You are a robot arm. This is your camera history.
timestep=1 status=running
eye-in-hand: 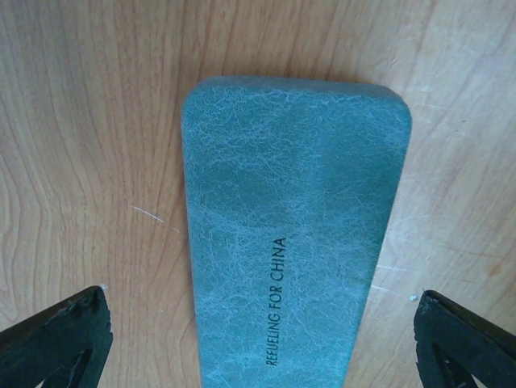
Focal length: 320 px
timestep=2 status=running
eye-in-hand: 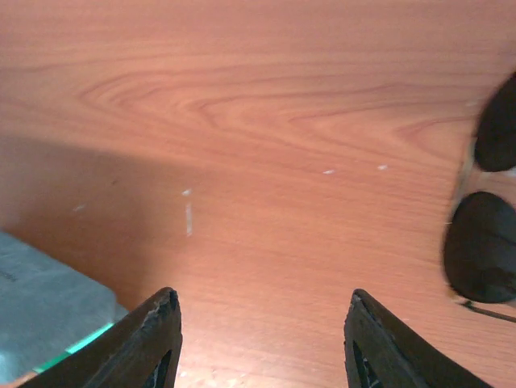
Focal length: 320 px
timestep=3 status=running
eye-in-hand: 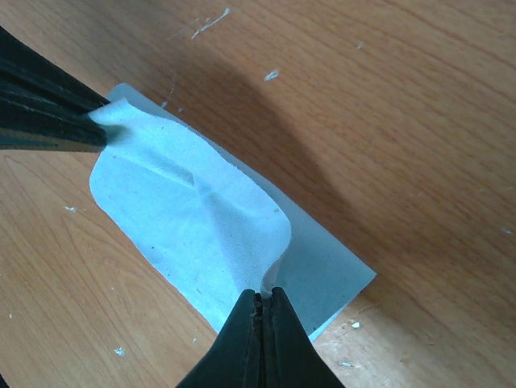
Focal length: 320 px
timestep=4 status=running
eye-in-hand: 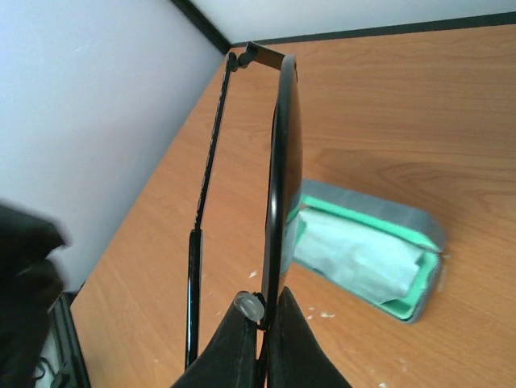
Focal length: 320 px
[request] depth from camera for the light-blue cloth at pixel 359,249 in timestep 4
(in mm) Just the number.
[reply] 324
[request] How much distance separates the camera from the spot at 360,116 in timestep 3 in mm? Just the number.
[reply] 111
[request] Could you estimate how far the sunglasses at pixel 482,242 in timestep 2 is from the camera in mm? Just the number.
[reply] 183
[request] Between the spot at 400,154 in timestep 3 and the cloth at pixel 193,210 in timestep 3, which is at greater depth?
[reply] cloth at pixel 193,210 in timestep 3
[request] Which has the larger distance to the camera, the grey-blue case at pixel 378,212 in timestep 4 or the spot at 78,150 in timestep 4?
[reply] spot at 78,150 in timestep 4
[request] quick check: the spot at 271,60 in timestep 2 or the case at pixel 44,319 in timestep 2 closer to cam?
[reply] case at pixel 44,319 in timestep 2
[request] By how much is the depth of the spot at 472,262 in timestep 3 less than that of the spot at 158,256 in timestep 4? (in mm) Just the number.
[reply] 466
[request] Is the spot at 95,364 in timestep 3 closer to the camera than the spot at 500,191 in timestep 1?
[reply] No.
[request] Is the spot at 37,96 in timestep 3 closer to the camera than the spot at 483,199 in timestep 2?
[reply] Yes.
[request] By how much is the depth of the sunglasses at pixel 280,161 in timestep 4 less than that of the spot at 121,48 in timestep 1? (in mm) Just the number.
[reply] 35
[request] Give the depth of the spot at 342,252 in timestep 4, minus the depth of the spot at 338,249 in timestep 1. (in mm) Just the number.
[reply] 235
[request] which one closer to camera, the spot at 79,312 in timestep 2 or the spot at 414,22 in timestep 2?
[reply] spot at 79,312 in timestep 2
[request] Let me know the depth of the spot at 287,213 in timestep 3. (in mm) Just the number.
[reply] 117
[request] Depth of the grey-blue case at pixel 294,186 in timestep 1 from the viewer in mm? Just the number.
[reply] 94
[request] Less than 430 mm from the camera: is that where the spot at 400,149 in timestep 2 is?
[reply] Yes.
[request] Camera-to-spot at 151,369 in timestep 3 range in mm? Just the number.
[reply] 155
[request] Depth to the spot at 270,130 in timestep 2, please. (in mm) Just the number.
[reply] 222
